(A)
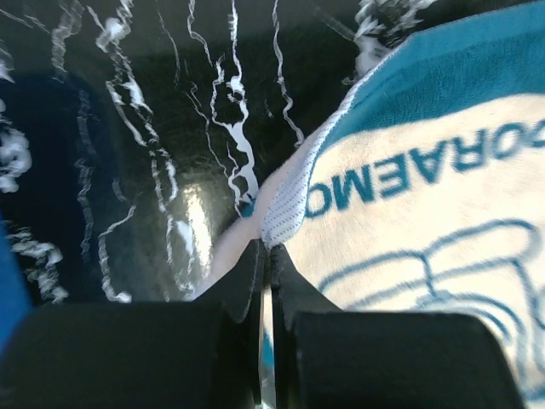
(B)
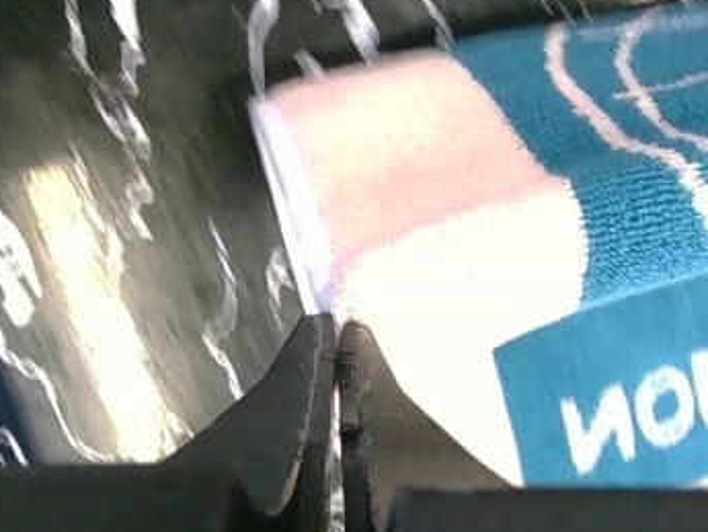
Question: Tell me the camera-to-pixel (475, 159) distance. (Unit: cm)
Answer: 18.9 centimetres

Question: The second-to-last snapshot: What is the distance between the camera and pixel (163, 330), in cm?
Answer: 3.2 centimetres

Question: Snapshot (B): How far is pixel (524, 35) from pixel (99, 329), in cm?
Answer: 16.7 centimetres

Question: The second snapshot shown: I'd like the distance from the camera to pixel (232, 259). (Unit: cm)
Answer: 26.1 centimetres

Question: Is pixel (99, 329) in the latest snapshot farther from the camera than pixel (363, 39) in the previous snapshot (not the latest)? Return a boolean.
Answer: true

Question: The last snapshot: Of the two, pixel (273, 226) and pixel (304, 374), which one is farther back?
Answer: pixel (273, 226)

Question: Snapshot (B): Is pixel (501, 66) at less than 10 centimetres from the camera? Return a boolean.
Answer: false

